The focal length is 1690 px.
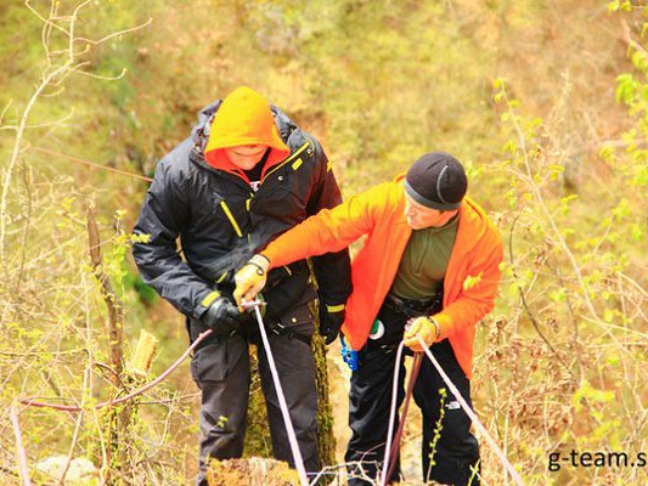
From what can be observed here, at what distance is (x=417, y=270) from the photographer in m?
7.62

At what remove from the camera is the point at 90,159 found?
749 inches

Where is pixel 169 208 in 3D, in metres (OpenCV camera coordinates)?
(-0.65, -0.15, 7.18)

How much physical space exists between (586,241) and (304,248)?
5.41ft

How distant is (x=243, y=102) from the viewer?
274 inches

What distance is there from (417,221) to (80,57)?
12550 millimetres

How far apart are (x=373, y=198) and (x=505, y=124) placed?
12343mm

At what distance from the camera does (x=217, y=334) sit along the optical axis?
7.43 metres

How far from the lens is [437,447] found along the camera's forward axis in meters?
7.99

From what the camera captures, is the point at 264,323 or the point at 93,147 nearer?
the point at 264,323

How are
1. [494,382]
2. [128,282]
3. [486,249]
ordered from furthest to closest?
[128,282], [494,382], [486,249]

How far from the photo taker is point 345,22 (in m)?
21.2

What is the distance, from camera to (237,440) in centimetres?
760

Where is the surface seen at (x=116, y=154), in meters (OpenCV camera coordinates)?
(-2.39, -1.02, 19.50)

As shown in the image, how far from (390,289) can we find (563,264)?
9875 mm

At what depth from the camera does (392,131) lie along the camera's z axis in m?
20.3

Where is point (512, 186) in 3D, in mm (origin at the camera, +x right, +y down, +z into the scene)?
(870, -261, 7831)

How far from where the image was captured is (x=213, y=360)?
740 centimetres

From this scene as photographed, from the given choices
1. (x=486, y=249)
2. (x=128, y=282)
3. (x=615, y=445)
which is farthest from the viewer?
(x=128, y=282)

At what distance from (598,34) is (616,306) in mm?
4930

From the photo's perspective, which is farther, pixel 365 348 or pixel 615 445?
pixel 365 348

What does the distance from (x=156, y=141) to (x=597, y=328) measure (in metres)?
7.43

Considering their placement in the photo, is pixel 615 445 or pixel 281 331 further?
pixel 281 331
